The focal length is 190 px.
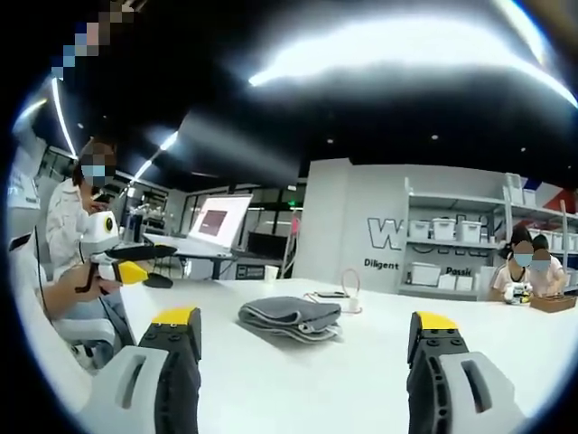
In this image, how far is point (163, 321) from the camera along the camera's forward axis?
7.1 cm

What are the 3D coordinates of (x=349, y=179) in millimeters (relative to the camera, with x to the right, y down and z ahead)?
(820, -782, 3083)

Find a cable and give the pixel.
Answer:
(358, 309)

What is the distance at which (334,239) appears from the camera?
9.270 ft

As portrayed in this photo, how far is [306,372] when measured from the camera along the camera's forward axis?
233mm

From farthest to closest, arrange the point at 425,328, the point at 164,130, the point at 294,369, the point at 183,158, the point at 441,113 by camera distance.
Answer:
the point at 164,130 > the point at 441,113 > the point at 183,158 > the point at 294,369 > the point at 425,328

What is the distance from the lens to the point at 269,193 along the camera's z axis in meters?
4.606

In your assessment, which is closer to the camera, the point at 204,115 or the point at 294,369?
the point at 294,369

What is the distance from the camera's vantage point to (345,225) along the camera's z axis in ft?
9.828

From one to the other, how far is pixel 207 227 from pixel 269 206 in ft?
12.403

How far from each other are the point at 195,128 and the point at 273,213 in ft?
12.202

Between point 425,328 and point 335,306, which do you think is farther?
point 335,306

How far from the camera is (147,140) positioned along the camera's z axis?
9.862ft

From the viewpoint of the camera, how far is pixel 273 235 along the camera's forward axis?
13.034 ft

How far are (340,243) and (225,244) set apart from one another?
2.362m

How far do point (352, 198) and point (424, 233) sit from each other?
1.360 meters

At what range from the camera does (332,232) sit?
9.376ft

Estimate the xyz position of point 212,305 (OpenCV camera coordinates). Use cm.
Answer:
(-23.6, 21.4, 44.6)
